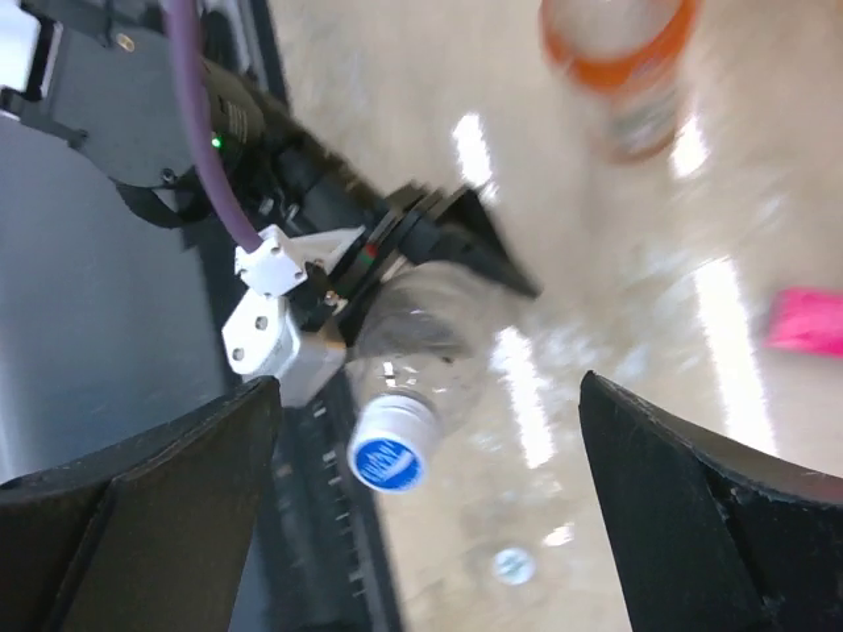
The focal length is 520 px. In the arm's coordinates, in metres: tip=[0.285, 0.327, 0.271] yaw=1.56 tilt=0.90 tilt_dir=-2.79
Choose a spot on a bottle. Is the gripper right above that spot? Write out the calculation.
Bottle: at (416, 369)
Where the gripper would land: (575, 329)
Error right in the image: about -0.032 m
Error up in the image: about -0.004 m
Image right, in the arm's axes = (cos(yaw), sin(yaw)) = (cos(1.56), sin(1.56)) = (0.011, 1.000)
Image up, in the arm's axes = (-sin(yaw), cos(yaw)) = (-1.000, 0.011)
Move = error right * image right + error up * image up = -0.032 * (0.011, 1.000) + (-0.004) * (-1.000, 0.011) = (0.004, -0.032) m
New position = tip + move = (0.285, 0.327) + (0.004, -0.032) = (0.289, 0.295) m
Length of the move = sqrt(0.004^2 + (-0.032)^2) = 0.032 m
Lined up (within 0.02 m)? 0.032 >= 0.02, so no
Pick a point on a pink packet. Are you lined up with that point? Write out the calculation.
Pink packet: at (806, 325)
Where the gripper would land: (575, 329)
Error right in the image: about 0.141 m
Error up in the image: about 0.008 m
Image right, in the arm's axes = (cos(yaw), sin(yaw)) = (cos(1.56), sin(1.56)) = (0.011, 1.000)
Image up, in the arm's axes = (-sin(yaw), cos(yaw)) = (-1.000, 0.011)
Move = error right * image right + error up * image up = 0.141 * (0.011, 1.000) + 0.008 * (-1.000, 0.011) = (-0.006, 0.141) m
New position = tip + move = (0.285, 0.327) + (-0.006, 0.141) = (0.279, 0.468) m
Length of the move = sqrt((-0.006)^2 + 0.141^2) = 0.141 m
Lined up (within 0.02 m)? 0.141 >= 0.02, so no
